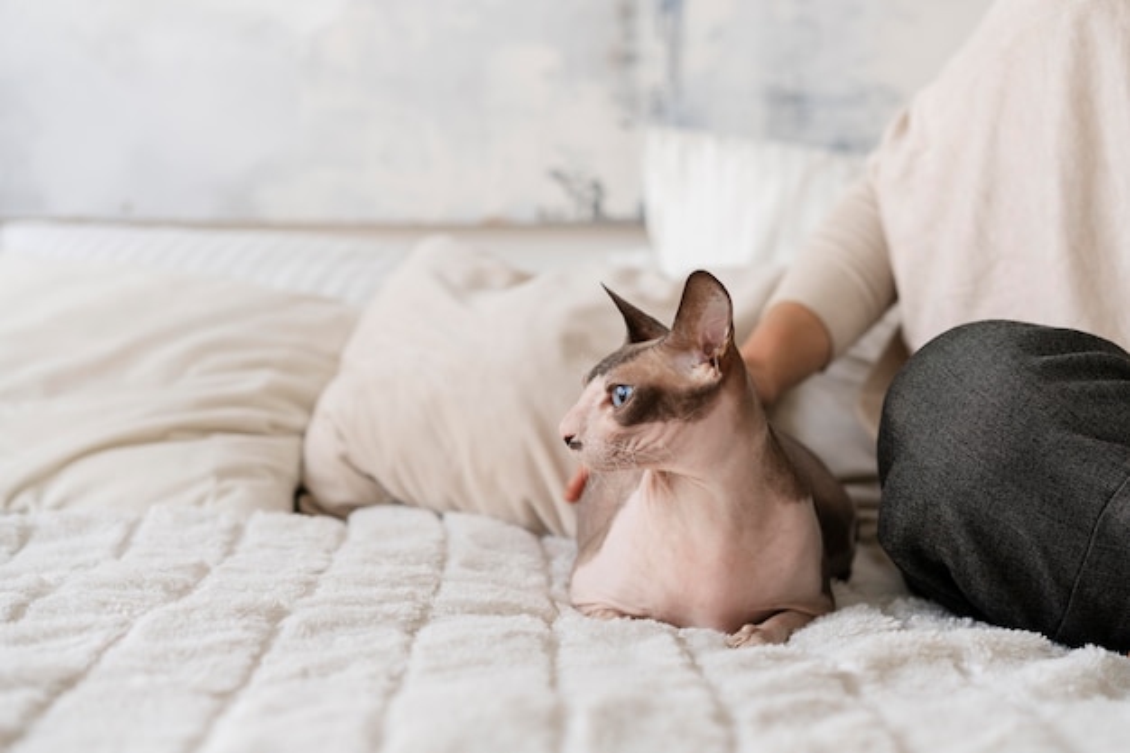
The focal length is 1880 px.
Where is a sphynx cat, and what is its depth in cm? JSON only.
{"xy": [697, 488], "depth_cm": 137.5}
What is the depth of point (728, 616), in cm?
140.3
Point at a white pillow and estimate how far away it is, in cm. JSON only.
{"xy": [479, 383], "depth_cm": 175.8}
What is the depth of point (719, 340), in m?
1.32
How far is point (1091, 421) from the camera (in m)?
1.37
